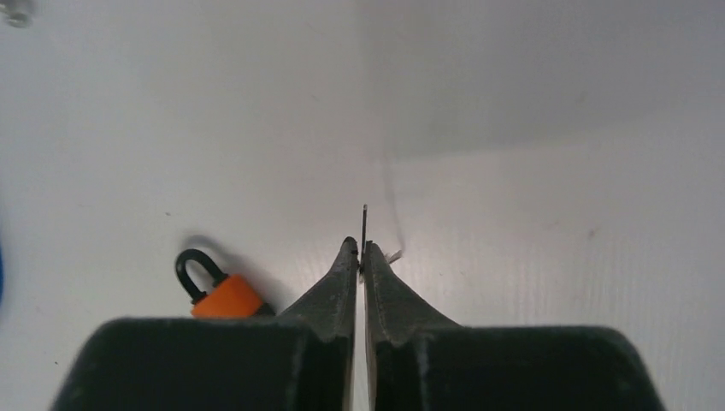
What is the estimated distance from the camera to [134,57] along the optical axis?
0.642 ft

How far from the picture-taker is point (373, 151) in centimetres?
18.2

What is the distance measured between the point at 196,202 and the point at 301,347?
0.692ft

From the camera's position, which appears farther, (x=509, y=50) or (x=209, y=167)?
(x=209, y=167)

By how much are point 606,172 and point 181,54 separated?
211mm

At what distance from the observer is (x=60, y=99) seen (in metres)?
0.22

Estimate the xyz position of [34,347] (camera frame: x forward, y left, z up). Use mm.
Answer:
(326, 296, -126)

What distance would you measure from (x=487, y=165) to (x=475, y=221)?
0.094 feet

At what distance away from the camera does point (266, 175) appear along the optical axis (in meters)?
0.20

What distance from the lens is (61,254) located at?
0.887ft

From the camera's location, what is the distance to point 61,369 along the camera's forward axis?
328 mm

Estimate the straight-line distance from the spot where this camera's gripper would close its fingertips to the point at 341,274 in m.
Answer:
0.05

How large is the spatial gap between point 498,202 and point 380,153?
6.1 cm

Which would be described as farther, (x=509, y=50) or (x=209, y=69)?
(x=209, y=69)

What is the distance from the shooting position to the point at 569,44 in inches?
5.73

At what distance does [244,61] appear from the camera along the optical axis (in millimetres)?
181

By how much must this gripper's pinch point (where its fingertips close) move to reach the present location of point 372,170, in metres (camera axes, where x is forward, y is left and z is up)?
(0.036, -0.005, 0.034)

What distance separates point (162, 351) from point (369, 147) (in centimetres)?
15.6

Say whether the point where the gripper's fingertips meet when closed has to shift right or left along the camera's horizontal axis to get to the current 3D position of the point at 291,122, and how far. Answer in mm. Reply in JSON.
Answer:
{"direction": "left", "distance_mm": 36}

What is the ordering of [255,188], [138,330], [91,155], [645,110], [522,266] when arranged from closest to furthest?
[138,330], [645,110], [522,266], [255,188], [91,155]

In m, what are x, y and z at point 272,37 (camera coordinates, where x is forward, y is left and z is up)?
(0.174, 0.044, 0.080)

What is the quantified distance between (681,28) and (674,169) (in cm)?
5.4

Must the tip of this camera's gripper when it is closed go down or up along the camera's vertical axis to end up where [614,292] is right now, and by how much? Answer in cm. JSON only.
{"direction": "down", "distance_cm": 2.5}

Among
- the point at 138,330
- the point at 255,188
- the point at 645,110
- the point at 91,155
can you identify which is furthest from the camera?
the point at 91,155

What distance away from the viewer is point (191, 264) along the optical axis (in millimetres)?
238

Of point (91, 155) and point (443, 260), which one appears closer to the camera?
point (443, 260)

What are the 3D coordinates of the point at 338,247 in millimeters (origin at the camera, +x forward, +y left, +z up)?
(207, 15, -23)
